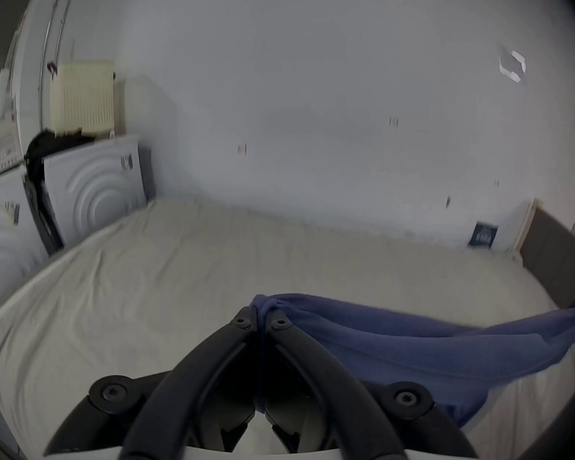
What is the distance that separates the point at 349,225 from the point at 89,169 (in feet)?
4.02

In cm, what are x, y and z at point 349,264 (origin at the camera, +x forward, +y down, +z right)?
(61.7, 10.5, 18.7)

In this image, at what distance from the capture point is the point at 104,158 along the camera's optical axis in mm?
687

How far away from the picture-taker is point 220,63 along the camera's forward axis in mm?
714

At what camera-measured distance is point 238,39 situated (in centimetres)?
64.2

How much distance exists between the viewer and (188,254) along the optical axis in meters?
0.57

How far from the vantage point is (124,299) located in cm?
38.1

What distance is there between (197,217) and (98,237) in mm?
409

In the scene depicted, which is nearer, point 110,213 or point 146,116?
point 110,213

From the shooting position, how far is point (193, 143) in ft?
3.07

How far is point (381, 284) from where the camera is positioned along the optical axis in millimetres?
546

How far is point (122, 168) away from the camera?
2.676ft

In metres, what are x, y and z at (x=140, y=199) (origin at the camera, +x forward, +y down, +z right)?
(1.000, -0.165, -0.844)

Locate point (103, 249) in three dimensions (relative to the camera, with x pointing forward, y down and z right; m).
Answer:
(0.512, 0.077, -0.606)

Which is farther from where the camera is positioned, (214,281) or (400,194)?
(400,194)

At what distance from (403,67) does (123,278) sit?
1189 millimetres

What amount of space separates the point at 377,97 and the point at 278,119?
41.9 centimetres

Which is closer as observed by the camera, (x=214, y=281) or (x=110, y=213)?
(x=214, y=281)

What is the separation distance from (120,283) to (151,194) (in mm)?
945

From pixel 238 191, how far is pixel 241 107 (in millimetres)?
402

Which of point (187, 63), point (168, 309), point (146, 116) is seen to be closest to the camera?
point (168, 309)

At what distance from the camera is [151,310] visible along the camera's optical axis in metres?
0.38

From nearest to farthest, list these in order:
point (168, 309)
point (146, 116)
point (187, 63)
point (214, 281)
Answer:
point (168, 309) → point (214, 281) → point (187, 63) → point (146, 116)
